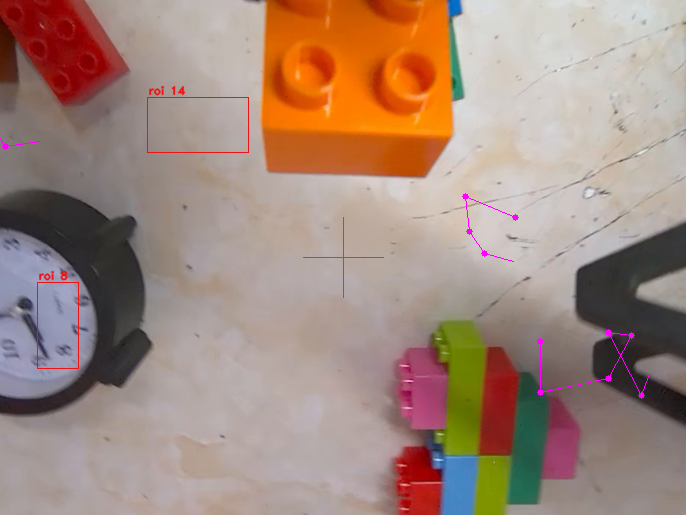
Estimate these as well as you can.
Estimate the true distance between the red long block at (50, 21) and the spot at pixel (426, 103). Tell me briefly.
That's roughly 9.1 inches.
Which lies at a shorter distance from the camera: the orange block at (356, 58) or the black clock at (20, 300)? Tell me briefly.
The closer one is the orange block.
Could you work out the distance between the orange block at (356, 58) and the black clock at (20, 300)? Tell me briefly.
I'd say 10.3 inches.
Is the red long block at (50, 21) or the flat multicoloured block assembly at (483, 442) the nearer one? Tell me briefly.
Looks like the red long block.
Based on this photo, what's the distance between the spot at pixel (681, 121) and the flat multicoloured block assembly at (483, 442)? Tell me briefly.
About 7.9 inches.
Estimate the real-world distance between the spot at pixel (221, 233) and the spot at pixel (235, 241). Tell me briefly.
Roughly 0.3 inches.
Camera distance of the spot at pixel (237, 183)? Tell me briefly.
Maybe 11.1 inches.
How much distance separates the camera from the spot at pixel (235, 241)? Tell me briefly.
About 11.5 inches.
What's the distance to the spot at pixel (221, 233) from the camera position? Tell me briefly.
Somewhere near 11.5 inches.
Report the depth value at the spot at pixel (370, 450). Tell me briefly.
Somewhere near 13.2 inches.
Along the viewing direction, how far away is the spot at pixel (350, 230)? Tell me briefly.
Around 11.4 inches.
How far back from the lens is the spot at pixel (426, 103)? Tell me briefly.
I'd estimate 3.3 inches.
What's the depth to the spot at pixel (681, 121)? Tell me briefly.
It's 10.5 inches away.
